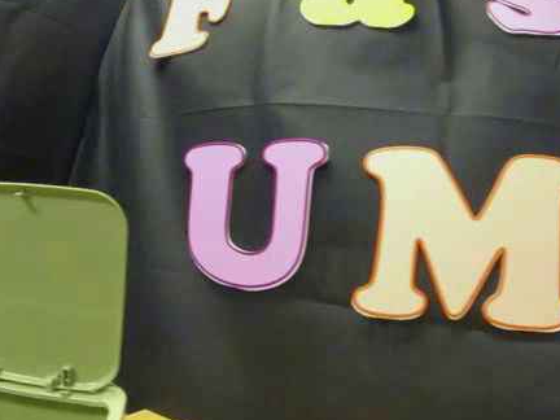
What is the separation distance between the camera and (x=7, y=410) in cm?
26.1

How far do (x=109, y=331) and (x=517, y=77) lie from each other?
2.441 feet

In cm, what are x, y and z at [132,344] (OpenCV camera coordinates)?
(-31.0, 31.6, 82.4)

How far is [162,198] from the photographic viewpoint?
2.838ft

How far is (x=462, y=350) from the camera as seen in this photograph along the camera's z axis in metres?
0.563

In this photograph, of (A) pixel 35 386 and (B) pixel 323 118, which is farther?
(B) pixel 323 118

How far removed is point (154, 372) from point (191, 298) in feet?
0.665

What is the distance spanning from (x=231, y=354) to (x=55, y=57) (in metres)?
0.959

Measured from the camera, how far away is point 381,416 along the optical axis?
590 mm

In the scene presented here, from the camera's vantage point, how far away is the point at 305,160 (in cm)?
74.0

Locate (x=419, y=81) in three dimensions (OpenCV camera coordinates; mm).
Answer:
(247, -265, 699)

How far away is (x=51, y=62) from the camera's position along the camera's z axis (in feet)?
3.162

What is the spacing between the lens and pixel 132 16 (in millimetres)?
1062

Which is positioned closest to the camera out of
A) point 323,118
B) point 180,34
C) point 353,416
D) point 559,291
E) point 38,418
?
point 38,418

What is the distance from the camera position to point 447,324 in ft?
1.910

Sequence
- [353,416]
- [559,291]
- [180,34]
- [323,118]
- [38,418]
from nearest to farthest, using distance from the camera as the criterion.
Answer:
[38,418], [559,291], [353,416], [323,118], [180,34]

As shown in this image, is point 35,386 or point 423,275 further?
point 423,275

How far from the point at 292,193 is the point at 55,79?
29.30 inches

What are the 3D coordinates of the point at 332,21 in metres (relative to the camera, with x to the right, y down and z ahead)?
(0.120, -0.447, 0.806)

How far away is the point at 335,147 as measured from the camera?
2.388 ft

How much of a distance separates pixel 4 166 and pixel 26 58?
0.332 metres

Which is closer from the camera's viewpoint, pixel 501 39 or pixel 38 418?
pixel 38 418

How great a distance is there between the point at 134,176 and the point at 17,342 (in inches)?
26.74
